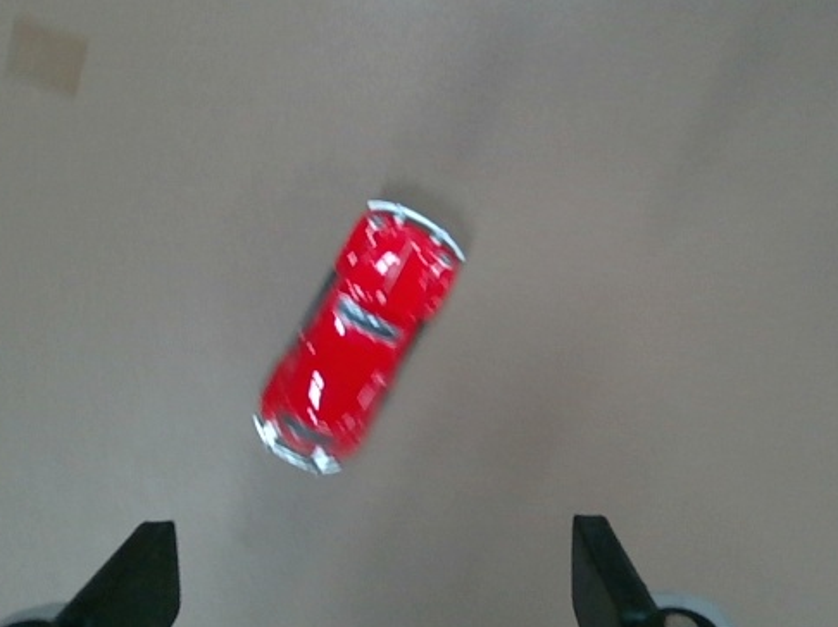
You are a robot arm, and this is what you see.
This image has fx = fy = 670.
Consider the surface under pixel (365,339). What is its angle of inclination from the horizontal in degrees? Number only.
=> 4
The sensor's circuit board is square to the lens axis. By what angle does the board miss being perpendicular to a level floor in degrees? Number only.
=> 77
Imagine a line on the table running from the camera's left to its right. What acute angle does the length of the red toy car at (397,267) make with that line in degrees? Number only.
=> 61
